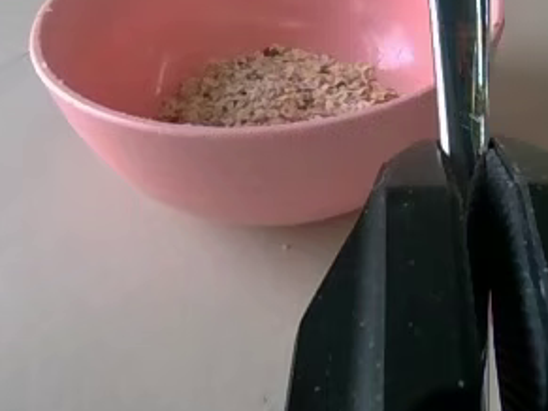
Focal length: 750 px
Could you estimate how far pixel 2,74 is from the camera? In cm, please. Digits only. 30.4
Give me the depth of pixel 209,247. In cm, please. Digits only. 22.4
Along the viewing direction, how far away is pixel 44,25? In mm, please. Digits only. 224
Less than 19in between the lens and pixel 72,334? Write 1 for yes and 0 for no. 1
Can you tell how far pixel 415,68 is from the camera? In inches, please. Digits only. 9.8
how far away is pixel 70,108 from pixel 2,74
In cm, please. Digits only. 13.7
